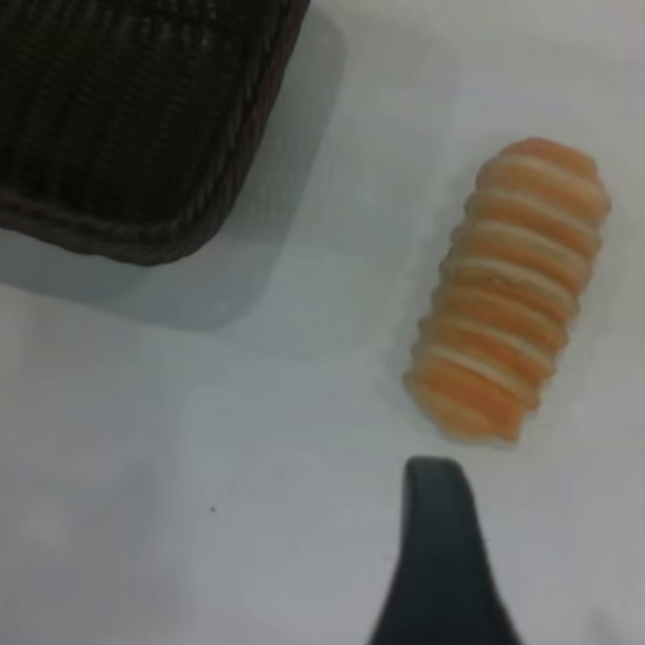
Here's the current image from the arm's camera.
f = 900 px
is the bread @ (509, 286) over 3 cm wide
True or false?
True
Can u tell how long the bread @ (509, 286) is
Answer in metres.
0.148 m
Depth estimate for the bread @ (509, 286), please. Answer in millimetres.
394 mm
